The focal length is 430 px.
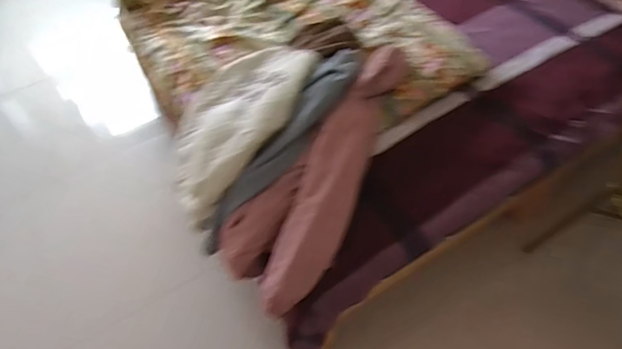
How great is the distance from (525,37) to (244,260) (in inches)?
54.47

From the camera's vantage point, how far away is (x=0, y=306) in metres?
1.582

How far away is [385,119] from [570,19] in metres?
0.970

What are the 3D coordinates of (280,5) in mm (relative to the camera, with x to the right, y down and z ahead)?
(-121, -681, 1724)

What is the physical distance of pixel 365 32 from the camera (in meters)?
1.584

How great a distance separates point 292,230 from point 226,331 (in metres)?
0.625

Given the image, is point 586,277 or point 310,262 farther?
point 586,277

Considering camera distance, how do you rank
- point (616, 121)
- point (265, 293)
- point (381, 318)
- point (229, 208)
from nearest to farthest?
point (265, 293) → point (229, 208) → point (616, 121) → point (381, 318)

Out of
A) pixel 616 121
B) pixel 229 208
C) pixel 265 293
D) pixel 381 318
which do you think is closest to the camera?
pixel 265 293

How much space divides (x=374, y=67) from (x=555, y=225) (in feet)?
2.833

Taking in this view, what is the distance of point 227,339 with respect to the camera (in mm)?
1480

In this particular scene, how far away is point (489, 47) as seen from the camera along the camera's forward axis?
1671 mm

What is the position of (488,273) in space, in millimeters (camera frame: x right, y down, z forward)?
(670, 374, 1614)

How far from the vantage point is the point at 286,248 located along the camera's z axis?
3.481 ft

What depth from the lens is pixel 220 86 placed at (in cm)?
144.4

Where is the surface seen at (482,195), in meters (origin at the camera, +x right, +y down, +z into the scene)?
(0.504, 0.061, 1.260)

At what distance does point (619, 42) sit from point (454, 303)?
3.557ft

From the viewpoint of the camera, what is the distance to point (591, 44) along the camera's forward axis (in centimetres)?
148.5

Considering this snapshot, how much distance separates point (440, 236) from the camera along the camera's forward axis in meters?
1.217

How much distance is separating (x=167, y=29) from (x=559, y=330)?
6.021 feet

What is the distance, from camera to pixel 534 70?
1.497 meters

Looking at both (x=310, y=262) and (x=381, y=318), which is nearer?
(x=310, y=262)

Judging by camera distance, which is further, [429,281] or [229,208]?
[429,281]
